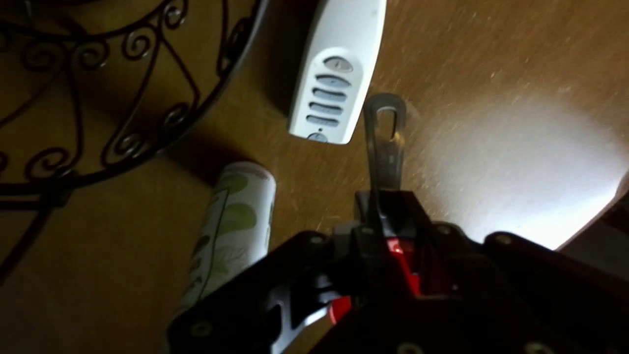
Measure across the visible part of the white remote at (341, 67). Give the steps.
Physical span ≈ 4.6 cm
Edge pixels: (303, 58), (371, 75)
Span in pixels = √((371 − 303)² + (75 − 58)²) = 70 px
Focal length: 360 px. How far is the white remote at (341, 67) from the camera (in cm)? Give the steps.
Depth = focal length × physical span ÷ span in pixels = 360 × 4.6 ÷ 70 = 23.7 cm
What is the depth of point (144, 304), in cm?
45.5
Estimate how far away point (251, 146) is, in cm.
30.1
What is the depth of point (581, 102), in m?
0.275
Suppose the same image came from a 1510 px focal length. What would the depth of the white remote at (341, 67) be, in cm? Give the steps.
Depth = focal length × physical span ÷ span in pixels = 1510 × 4.6 ÷ 70 = 99.2 cm
